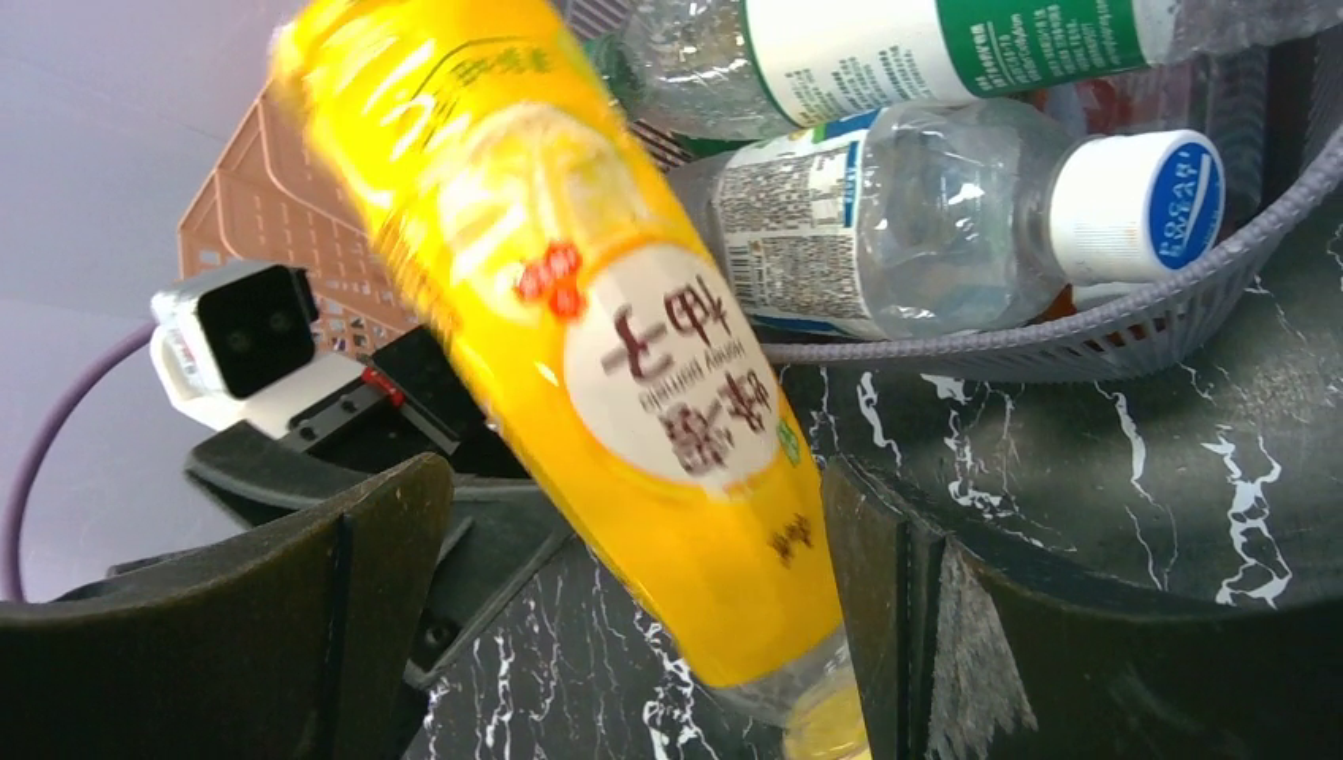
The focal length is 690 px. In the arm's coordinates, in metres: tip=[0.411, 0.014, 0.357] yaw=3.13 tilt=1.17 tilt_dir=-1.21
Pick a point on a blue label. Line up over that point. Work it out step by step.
Blue label: pixel (1187, 206)
Where the gripper would land: (1015, 481)
Gap right in the picture ≈ 0.099 m
Gap up in the picture ≈ 0.050 m
Picture right, in the arm's axes = (cos(yaw), sin(yaw)) = (cos(3.13), sin(3.13)) = (-1.000, 0.012)
Picture up, in the arm's axes = (-sin(yaw), cos(yaw)) = (-0.012, -1.000)
Move = gap right × picture right + gap up × picture up = 0.099 × (-1.000, 0.012) + 0.050 × (-0.012, -1.000) = (-0.100, -0.049) m
Target = tip + move = (0.411, 0.014) + (-0.100, -0.049) = (0.311, -0.035) m
Distance to move = √((-0.100)² + (-0.049)²) = 0.111 m
Lined up to begin with (within 0.02 m)? 0.111 ≥ 0.02, so no
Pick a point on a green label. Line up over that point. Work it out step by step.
Green label: pixel (1023, 46)
Where the gripper would land: (1015, 481)
Gap right in the picture ≈ 0.074 m
Gap up in the picture ≈ 0.094 m
Picture right, in the arm's axes = (cos(yaw), sin(yaw)) = (cos(3.13), sin(3.13)) = (-1.000, 0.012)
Picture up, in the arm's axes = (-sin(yaw), cos(yaw)) = (-0.012, -1.000)
Move = gap right × picture right + gap up × picture up = 0.074 × (-1.000, 0.012) + 0.094 × (-0.012, -1.000) = (-0.075, -0.093) m
Target = tip + move = (0.411, 0.014) + (-0.075, -0.093) = (0.336, -0.079) m
Distance to move = √((-0.075)² + (-0.093)²) = 0.119 m
Lined up to begin with (within 0.02 m)? 0.119 ≥ 0.02, so no
